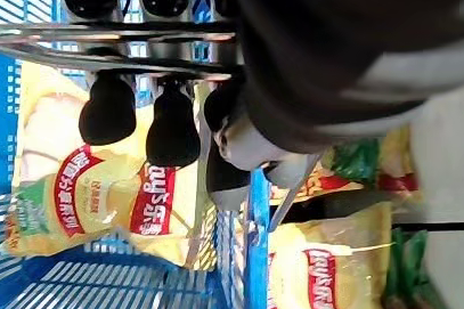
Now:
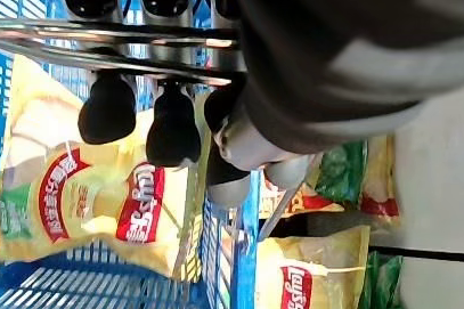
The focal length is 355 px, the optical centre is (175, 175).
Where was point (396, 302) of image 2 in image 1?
[423, 278]
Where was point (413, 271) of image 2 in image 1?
[438, 245]
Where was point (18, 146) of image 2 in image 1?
[32, 144]
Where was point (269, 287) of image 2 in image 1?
[293, 273]
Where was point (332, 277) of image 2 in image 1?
[356, 257]
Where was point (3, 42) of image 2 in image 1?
moved
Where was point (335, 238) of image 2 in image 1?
[357, 218]
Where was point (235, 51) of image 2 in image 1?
on the gripper
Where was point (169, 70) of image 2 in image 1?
on the gripper
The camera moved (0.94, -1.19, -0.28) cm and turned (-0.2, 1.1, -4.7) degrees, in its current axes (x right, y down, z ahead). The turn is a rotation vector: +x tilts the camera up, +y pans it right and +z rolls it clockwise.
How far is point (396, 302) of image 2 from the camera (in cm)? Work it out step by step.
In image 1: (423, 278)
Lens distortion: small
Corrected for the turn = (423, 278) rotated by (0.2, -1.1, 4.7) degrees = (404, 295)
Shift in x = 404 - 396 = 8 px, too small to triangulate
Depth ≈ 52.6 cm
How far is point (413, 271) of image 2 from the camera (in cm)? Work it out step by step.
In image 1: (438, 245)
Lens distortion: small
Corrected for the turn = (438, 245) rotated by (0.2, -1.1, 4.7) degrees = (421, 263)
Shift in x = 421 - 413 = 8 px, too small to triangulate
Depth ≈ 52.2 cm
